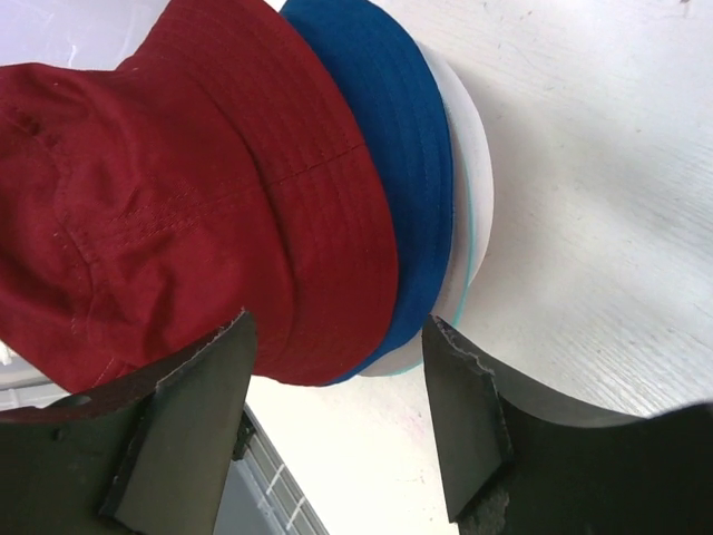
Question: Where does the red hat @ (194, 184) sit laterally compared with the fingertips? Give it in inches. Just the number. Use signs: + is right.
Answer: -2.1

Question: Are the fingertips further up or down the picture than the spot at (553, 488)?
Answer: up

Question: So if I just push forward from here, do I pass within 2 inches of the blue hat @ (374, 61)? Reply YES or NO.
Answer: YES

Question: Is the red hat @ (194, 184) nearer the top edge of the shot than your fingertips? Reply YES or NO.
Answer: YES

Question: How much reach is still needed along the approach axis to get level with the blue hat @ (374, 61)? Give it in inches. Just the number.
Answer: 5.1

